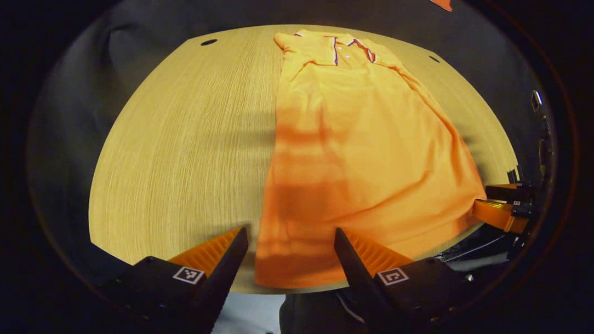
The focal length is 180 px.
- Does the gap between the lens and the polo shirt at [356, 145] exceed 30 centimetres?
A. No B. Yes
- A.
- Does the gap between the lens and the wooden table at [187, 140] exceed 10 centimetres?
A. No B. Yes
- B.
- Does the gap between the lens and point [278, 247] exceed 30 centimetres?
A. Yes B. No
- B.
- Does the gap between the lens and point [218, 125] exceed 9.6 centimetres?
A. Yes B. No
- A.
- Does the gap between the lens and point [355, 63] exceed 10 centimetres?
A. Yes B. No
- A.
- Does the gap between the lens and point [347, 258] exceed 6 centimetres?
A. Yes B. No
- A.
- What's the depth of point [178, 222] in this frame?
A. 9.3 centimetres B. 5.9 centimetres C. 14.7 centimetres D. 23.1 centimetres
- C.
- How much distance separates the camera from point [361, 283]?
A. 4.0 centimetres B. 7.2 centimetres
- B.
